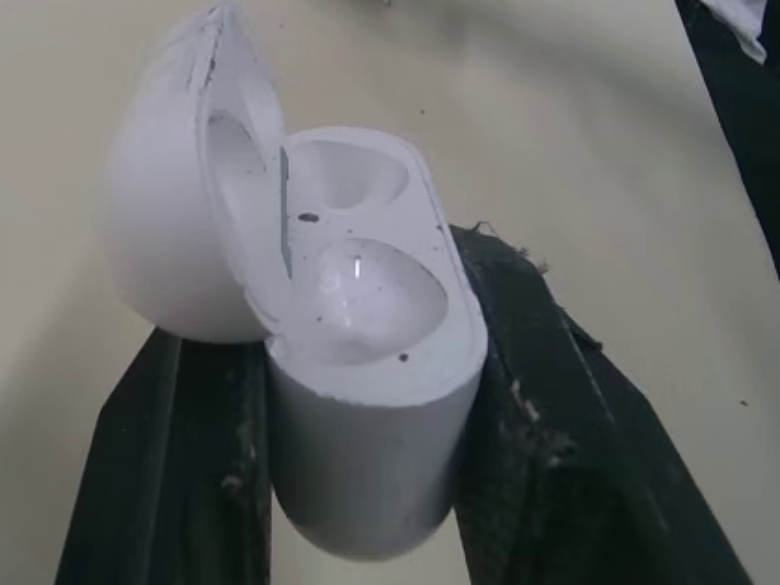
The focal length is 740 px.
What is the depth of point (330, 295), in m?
0.071
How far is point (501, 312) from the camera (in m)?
0.069
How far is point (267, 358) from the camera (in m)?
0.065
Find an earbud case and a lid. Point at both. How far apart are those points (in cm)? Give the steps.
Earbud case: at (306, 244), depth ≈ 7.7 cm
Lid: at (201, 274), depth ≈ 6.2 cm
Difference in the image plane ≈ 0.9 cm
Depth difference = 7.7 - 6.2 = 1.5 cm
Straight-line distance = √(difference in the image plane² + depth difference²) = √(0.9² + 1.5²) = 1.7 cm
